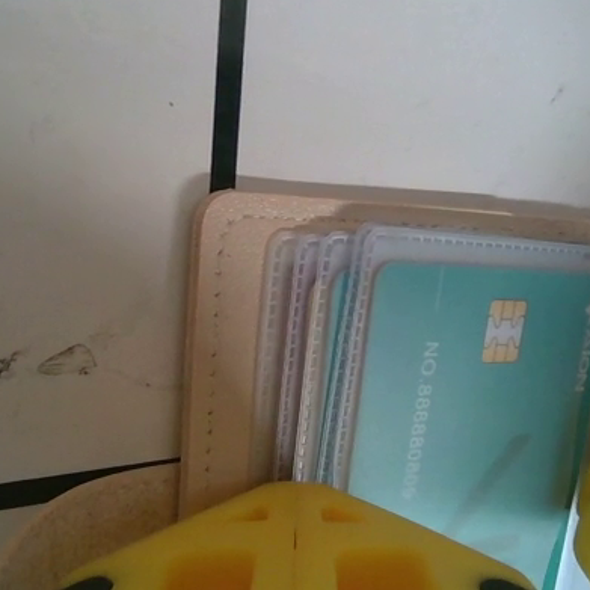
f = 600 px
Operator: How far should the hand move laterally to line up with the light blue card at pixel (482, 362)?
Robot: right 32 millimetres
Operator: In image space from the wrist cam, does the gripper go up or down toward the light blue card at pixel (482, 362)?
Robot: up
